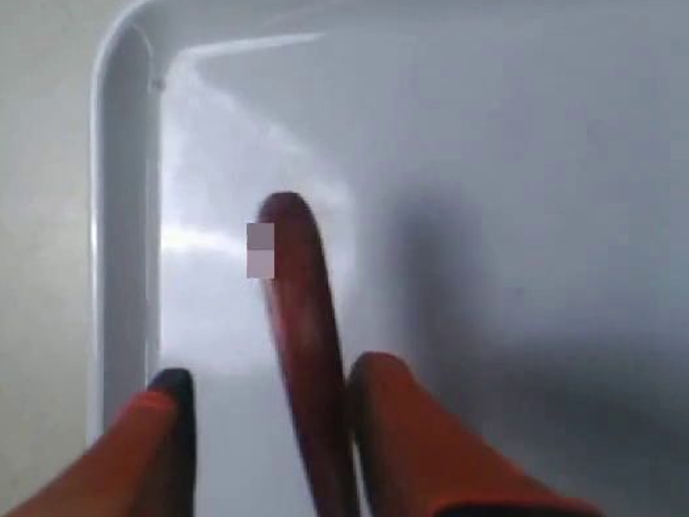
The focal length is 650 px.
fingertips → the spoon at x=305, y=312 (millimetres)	30
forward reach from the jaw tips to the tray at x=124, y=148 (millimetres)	88
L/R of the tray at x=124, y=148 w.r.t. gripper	left
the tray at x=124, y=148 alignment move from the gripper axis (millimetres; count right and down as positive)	(-44, -32)
